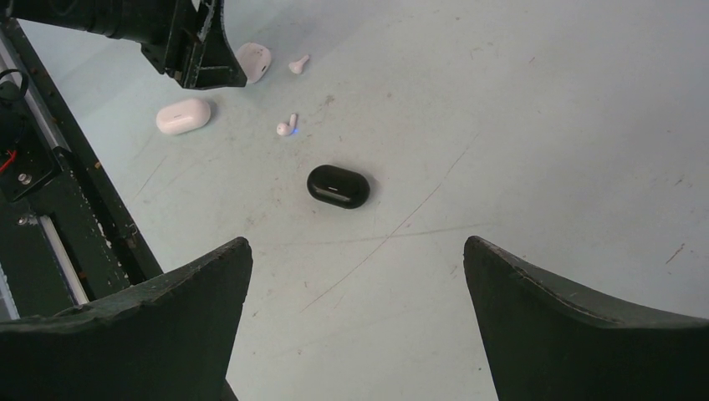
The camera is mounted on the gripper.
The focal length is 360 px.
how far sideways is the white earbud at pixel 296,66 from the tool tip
left 2.9 in
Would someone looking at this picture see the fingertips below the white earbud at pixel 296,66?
yes
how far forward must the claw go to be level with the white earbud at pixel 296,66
12.8 in
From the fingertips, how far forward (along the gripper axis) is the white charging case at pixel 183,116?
10.6 in
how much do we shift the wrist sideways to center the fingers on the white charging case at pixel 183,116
left 8.1 in
